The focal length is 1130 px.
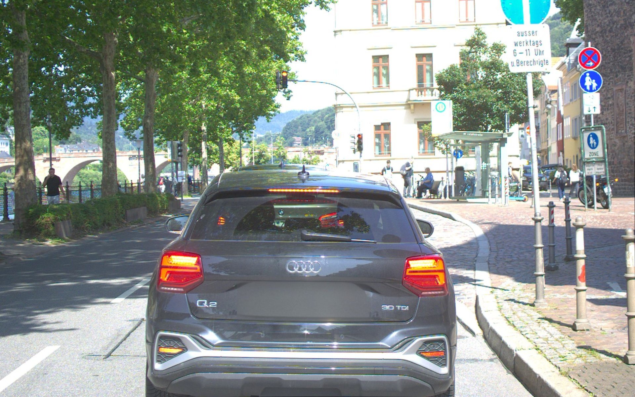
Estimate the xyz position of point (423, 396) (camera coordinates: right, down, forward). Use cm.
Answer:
(57, 106, 601)

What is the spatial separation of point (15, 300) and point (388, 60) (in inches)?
2263

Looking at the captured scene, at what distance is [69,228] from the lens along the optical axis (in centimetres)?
2793

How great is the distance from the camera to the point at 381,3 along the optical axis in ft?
230

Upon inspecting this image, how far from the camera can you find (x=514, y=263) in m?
16.5

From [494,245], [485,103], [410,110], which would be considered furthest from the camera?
[410,110]

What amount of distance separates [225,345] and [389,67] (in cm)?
6488

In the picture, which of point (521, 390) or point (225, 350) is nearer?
point (225, 350)

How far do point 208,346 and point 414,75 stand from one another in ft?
212

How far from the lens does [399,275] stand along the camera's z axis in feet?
19.6

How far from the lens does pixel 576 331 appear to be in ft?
30.0

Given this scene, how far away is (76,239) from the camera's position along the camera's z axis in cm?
2729

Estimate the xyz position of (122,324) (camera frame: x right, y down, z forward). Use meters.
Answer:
(-1.85, 1.24, 10.88)

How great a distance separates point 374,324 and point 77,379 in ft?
10.3

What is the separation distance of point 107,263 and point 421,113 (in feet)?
170

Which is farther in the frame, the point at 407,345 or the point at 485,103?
the point at 485,103

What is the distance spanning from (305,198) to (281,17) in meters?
33.0

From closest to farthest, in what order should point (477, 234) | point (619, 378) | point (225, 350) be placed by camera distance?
point (225, 350) → point (619, 378) → point (477, 234)

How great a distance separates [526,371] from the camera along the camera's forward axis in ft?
27.4

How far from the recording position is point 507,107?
44135 mm

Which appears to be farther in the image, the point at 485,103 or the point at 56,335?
the point at 485,103

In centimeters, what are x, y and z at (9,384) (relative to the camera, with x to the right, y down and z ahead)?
(-220, 135, 814)

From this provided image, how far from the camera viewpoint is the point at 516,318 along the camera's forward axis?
1026 cm
